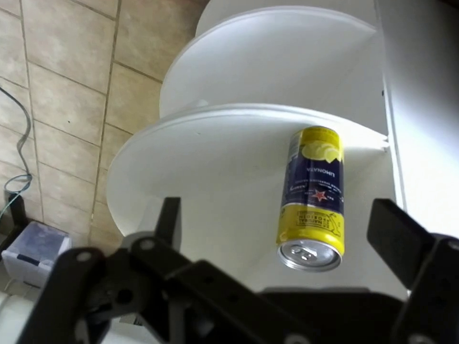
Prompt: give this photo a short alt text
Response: drink can on a rounded white shelf

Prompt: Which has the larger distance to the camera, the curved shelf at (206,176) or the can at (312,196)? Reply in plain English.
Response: That would be the curved shelf.

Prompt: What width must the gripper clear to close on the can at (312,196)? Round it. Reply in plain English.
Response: Roughly 5 centimeters.

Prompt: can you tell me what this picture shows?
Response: an open black gripper is near a yellow and dark blue can lying on a rounded white shelf, with a beige tiled floor off to the left.

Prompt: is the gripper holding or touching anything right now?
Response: no, its black fingers are open and don't appear to be holding anything.

